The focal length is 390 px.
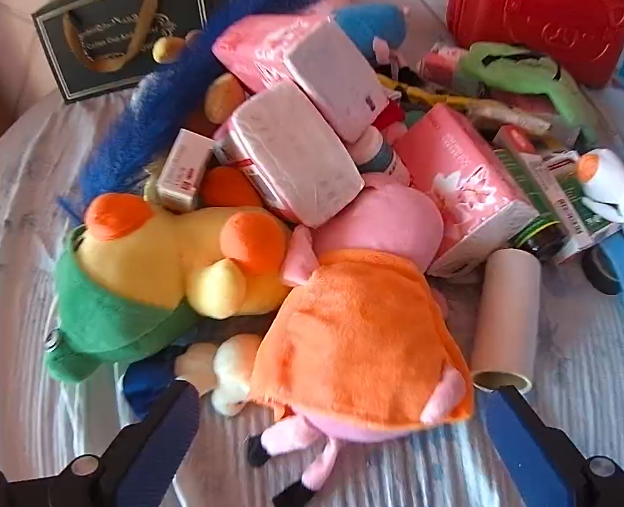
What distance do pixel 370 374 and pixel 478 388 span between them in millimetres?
114

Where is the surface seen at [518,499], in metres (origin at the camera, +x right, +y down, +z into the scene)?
(0.136, 0.163, 0.190)

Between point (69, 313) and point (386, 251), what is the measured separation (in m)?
0.193

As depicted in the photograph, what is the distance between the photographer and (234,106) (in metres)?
0.277

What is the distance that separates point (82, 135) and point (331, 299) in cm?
44.5

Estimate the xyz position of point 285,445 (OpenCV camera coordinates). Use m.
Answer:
(-0.017, 0.108, 0.199)

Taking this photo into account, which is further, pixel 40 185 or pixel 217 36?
pixel 40 185

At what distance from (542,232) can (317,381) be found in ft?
0.685

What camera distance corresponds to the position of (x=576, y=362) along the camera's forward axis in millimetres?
244

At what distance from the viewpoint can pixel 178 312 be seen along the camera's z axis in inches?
8.57

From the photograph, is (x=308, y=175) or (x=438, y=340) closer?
(x=438, y=340)

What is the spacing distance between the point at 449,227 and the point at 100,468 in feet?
0.806

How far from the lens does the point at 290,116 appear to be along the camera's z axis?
0.218m

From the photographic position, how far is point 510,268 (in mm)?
250

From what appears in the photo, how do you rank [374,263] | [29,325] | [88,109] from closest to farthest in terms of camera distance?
[374,263] < [29,325] < [88,109]

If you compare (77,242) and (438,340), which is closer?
(438,340)

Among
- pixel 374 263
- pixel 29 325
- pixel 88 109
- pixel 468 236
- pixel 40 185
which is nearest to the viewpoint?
pixel 374 263

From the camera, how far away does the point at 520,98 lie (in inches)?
13.74

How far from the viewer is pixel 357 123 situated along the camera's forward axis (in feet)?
0.822

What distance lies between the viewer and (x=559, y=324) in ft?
0.867

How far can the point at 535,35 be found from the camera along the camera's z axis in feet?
1.403

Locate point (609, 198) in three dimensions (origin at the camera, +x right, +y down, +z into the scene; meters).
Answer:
(0.257, -0.054, 0.261)

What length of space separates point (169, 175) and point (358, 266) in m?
0.122
